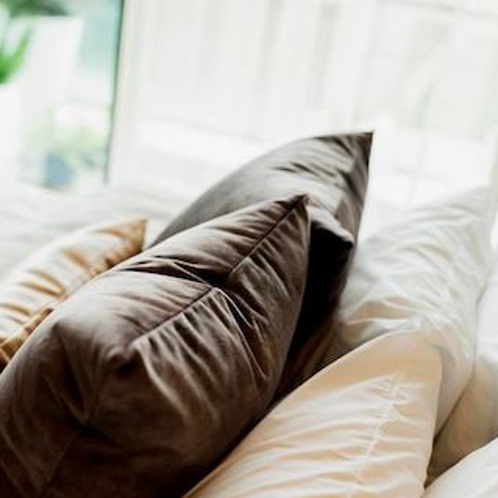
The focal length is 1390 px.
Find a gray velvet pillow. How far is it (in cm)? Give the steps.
Position in the image: (327, 216)
Endpoints: (298, 141), (305, 378)
Span in the image = sqrt((305 - 298)^2 + (378 - 141)^2) = 237 px
Physical span ≈ 28.7 cm
Depth = focal length * physical span / span in the image = 1390 * 28.7 / 237 = 168.3 cm
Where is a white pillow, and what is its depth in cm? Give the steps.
Position in the image: (422, 283)
Endpoints: (437, 426), (456, 192)
Span in the image = sqrt((456 - 437)^2 + (426 - 192)^2) = 235 px
Physical span ≈ 27.9 cm
Depth = focal length * physical span / span in the image = 1390 * 27.9 / 235 = 165.0 cm
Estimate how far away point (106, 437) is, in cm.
123.3
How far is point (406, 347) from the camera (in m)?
1.49
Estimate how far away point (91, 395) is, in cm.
121.9
